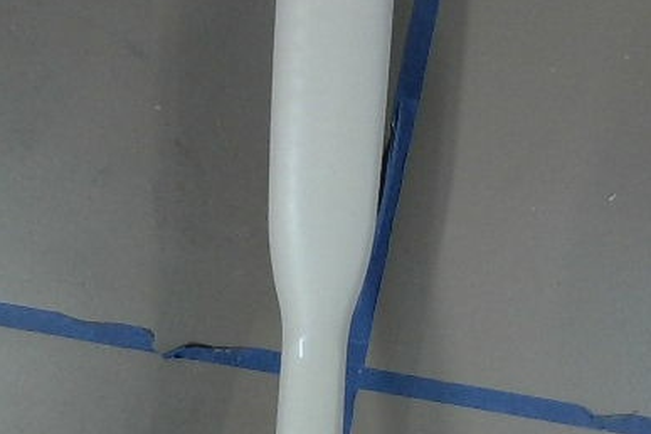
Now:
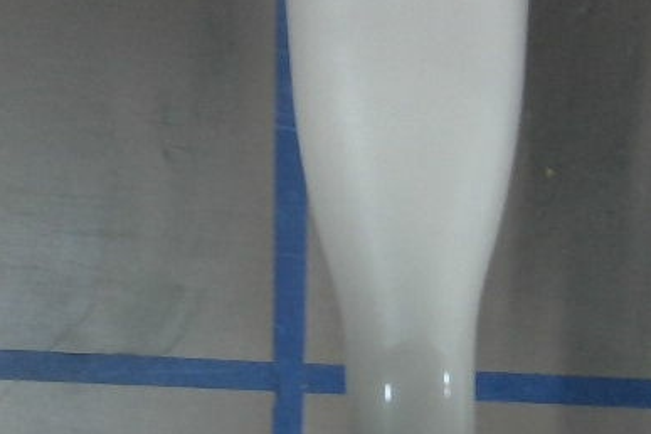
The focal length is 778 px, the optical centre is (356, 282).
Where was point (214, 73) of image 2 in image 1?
out of view
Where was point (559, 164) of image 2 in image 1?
out of view
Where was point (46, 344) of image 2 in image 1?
out of view
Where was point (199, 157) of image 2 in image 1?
out of view
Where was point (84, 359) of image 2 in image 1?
out of view
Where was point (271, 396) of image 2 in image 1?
out of view
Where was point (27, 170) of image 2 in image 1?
out of view
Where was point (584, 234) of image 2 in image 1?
[7, 189]
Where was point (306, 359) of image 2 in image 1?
out of view
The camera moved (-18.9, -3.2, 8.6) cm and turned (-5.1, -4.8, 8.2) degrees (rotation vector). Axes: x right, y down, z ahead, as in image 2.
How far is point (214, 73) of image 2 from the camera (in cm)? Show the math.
In image 1: out of view, so can't triangulate
Estimated depth ≈ 22.0 cm
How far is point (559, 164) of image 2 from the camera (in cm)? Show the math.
In image 1: out of view, so can't triangulate
Estimated depth ≈ 22.9 cm
